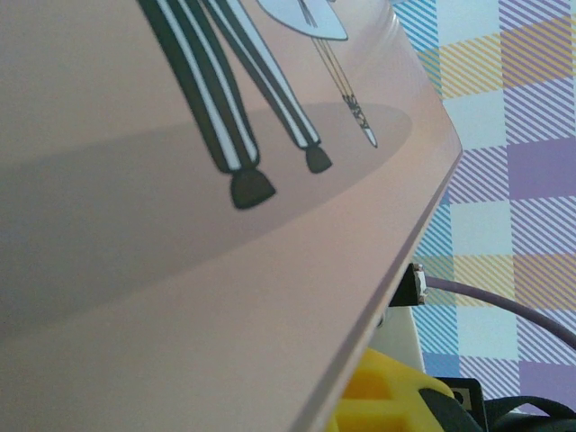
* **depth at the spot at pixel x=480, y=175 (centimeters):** 57.3
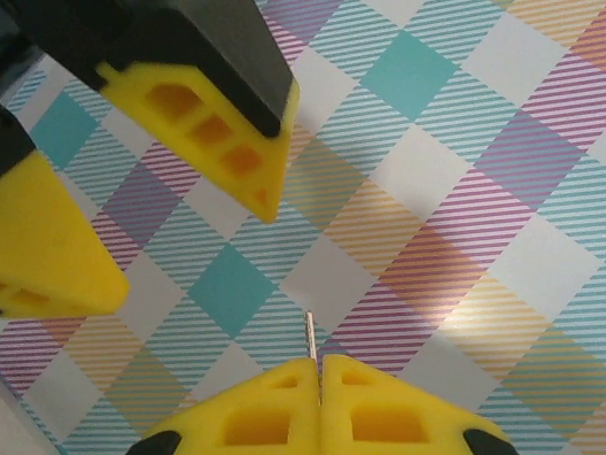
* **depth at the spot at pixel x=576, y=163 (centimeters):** 51.3
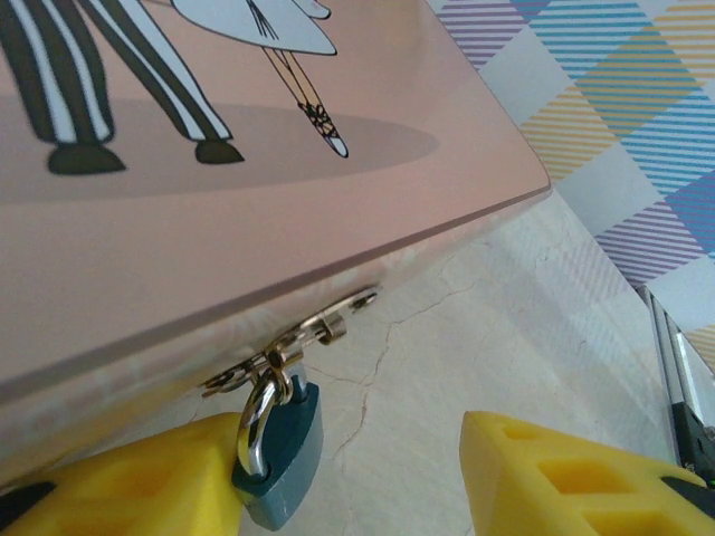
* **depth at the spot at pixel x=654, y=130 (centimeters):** 49.7
